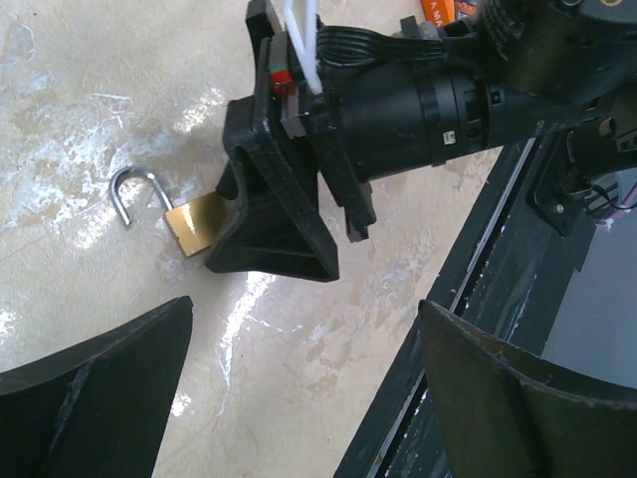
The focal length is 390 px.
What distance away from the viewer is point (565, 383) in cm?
7.1

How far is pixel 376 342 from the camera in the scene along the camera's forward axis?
31.5 cm

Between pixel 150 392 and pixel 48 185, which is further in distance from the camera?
pixel 48 185

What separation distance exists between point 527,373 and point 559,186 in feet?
1.344

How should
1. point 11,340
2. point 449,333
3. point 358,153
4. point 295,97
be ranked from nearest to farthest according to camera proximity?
1. point 449,333
2. point 295,97
3. point 358,153
4. point 11,340

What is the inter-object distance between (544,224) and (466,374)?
37.5 centimetres

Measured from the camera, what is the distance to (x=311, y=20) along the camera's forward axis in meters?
0.128

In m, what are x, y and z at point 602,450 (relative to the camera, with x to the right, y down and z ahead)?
(0.038, 0.029, 0.053)

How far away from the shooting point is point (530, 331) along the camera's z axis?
0.387m

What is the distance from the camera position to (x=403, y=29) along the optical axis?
0.156 metres

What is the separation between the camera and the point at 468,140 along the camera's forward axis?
0.527ft

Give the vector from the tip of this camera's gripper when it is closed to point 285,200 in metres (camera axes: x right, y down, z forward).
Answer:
(-0.007, -0.041, 0.004)

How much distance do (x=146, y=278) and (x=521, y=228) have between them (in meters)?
0.351

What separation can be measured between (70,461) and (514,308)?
1.269ft

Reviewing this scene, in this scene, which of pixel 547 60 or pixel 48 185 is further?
pixel 48 185

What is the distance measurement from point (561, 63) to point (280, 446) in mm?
273

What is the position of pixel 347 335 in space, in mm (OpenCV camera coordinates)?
(18, 72, 303)

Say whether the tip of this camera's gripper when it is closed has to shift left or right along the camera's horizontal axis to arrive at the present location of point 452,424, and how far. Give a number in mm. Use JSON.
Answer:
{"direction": "right", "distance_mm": 44}

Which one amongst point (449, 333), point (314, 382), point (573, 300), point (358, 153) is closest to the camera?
point (449, 333)

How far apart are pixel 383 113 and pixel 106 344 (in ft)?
0.412

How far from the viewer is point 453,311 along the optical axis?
355mm

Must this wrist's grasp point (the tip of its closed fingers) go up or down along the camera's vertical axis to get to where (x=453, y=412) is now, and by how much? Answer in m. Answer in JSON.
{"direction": "down", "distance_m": 0.023}

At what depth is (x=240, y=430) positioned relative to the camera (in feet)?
0.856

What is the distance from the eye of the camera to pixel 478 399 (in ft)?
0.296

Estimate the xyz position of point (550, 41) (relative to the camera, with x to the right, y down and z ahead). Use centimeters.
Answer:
(6.4, -5.6, 10.8)

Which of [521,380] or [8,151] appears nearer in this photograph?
[521,380]

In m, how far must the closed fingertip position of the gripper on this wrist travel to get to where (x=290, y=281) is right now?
0.137
